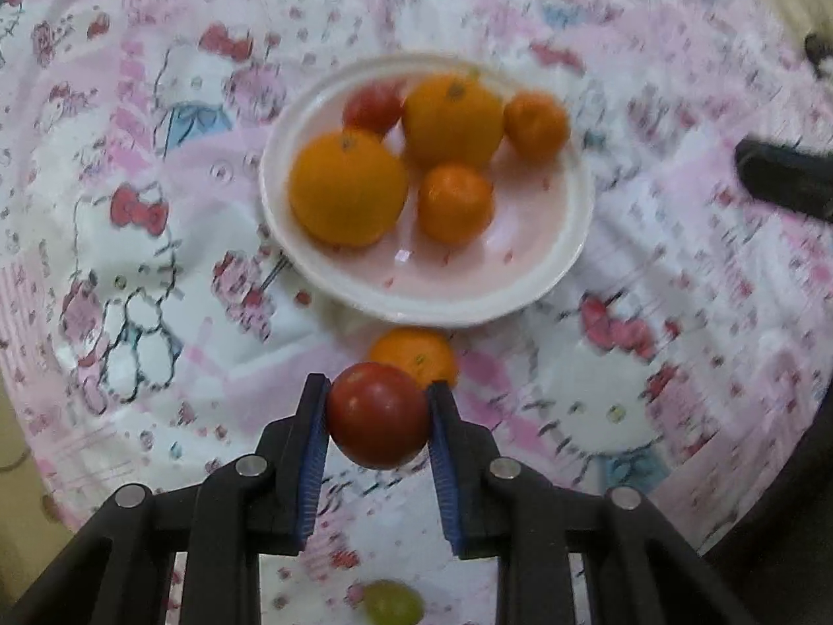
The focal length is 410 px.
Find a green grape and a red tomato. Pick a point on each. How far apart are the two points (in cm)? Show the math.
Green grape: at (393, 608), depth ≈ 15.2 cm
Red tomato: at (379, 423), depth ≈ 9.7 cm
Gap across the image ≈ 12.1 cm
Depth gap = 15.2 − 9.7 = 5.5 cm
Distance = √(gap across the image² + depth gap²) = √(12.1² + 5.5²) = 13.3 cm
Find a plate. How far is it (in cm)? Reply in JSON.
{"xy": [408, 279], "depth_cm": 22.1}
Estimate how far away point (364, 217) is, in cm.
20.1
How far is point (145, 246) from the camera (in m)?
0.21
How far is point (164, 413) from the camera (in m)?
0.19
